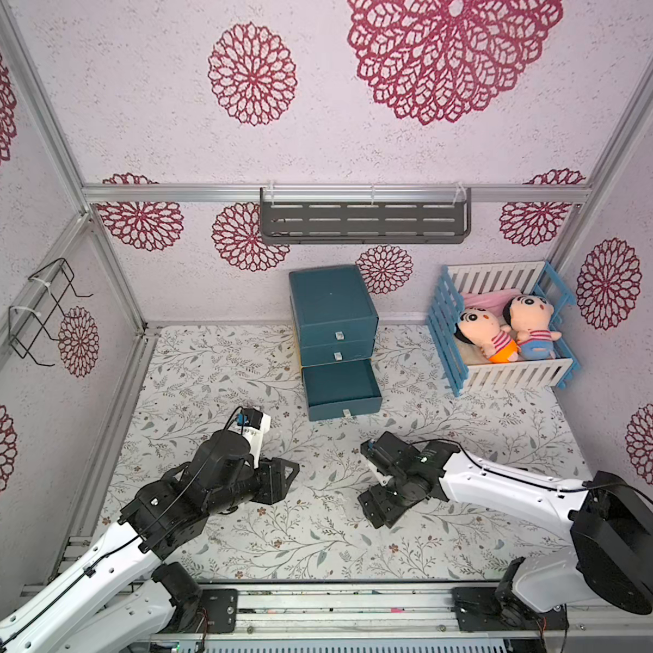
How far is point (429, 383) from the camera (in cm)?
110.4
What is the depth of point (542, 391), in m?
1.086
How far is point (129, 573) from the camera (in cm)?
47.1
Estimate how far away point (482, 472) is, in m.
0.554
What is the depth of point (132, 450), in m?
0.976
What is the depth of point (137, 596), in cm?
61.4
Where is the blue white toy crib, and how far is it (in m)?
(498, 324), 1.058 m
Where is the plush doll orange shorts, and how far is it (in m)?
(497, 342), 1.042 m
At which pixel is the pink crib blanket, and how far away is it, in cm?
(496, 300), 114.8 cm
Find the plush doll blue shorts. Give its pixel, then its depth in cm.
(528, 316), 104.2 cm
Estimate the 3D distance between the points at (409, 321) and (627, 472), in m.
0.661
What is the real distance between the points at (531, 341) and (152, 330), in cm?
108.6
